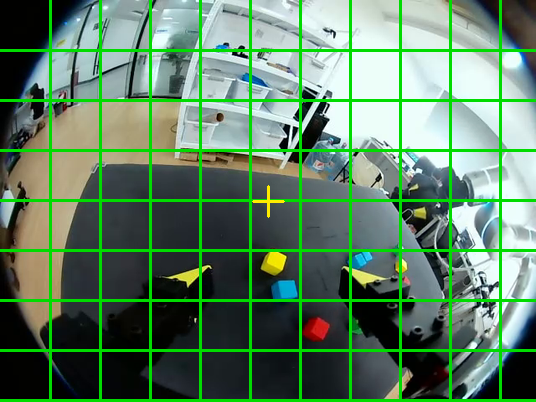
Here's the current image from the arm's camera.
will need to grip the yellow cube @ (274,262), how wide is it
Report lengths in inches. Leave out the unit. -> 1.4
